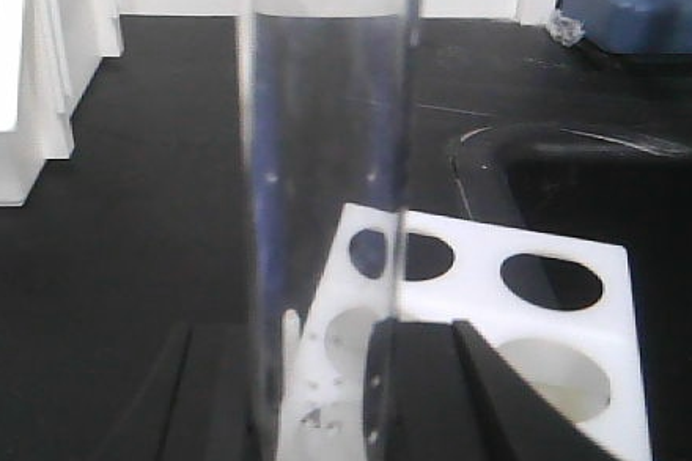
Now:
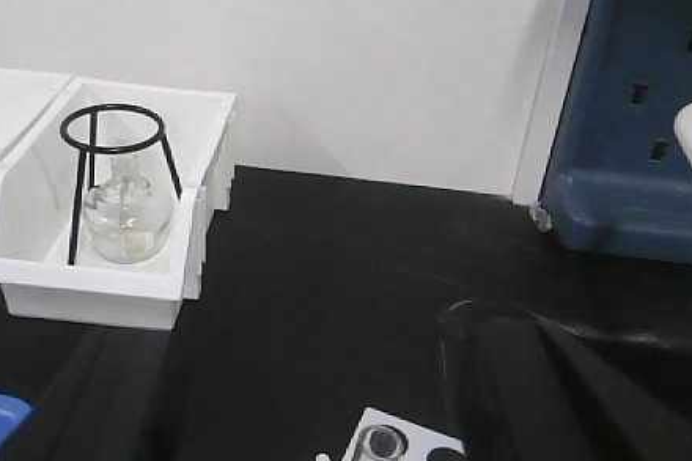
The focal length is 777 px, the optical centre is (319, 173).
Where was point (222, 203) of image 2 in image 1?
[111, 47]
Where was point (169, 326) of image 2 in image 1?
[17, 198]
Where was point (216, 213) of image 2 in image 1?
[104, 61]
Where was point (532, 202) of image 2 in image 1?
[547, 17]
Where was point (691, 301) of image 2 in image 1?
out of view
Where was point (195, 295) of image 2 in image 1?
[64, 152]
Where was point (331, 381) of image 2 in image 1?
hidden
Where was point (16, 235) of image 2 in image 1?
out of view
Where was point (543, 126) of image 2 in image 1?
out of view
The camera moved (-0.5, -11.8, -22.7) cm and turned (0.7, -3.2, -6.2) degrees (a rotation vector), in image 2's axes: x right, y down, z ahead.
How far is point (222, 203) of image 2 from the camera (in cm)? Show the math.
Same point in image 1: (111, 47)
Lens distortion: small
With the camera's turn undone = (111, 47) rotated by (-0.7, 3.2, 6.2) degrees = (171, 39)
Parallax in y = 39 - 203 = -164 px
Pixels from centre = 39 - 173 = -134 px
Depth = (focal length · move down - pixels from centre · move ahead) / parallax = (777 · (-11.8) - (-134) · (-22.7)) / (-164) = (-9168.6 - 3041.8) / (-164) = -12210.4 / (-164) = 74.5 cm
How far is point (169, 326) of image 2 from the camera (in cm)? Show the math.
Same point in image 1: (17, 198)
Lens distortion: small
With the camera's turn undone = (17, 198) rotated by (-0.7, 3.2, 6.2) degrees = (64, 177)
Parallax in y = 177 - 326 = -149 px
Pixels from centre = 177 - 173 = 4 px
Depth = (focal length · move down - pixels from centre · move ahead) / parallax = (777 · (-11.8) - 4 · (-22.7)) / (-149) = (-9168.6 - (-90.8)) / (-149) = -9077.8 / (-149) = 60.9 cm
